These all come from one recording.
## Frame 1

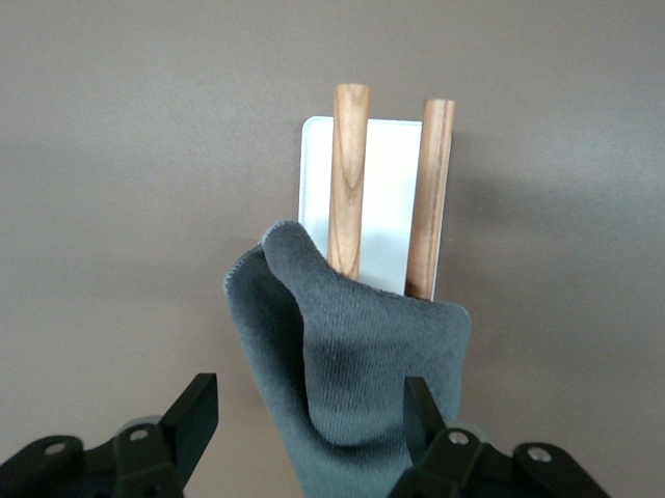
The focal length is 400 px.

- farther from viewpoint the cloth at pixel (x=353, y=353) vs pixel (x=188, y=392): the cloth at pixel (x=353, y=353)
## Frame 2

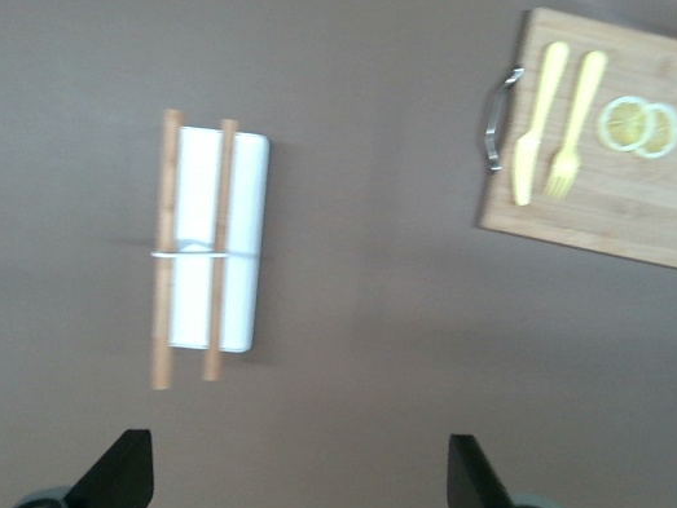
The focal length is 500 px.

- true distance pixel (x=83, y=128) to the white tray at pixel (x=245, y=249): 213 millimetres
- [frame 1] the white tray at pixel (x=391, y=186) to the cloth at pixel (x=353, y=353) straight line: 153 millimetres
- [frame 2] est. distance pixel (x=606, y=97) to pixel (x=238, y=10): 411 millimetres
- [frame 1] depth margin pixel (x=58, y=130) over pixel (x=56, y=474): 209 millimetres
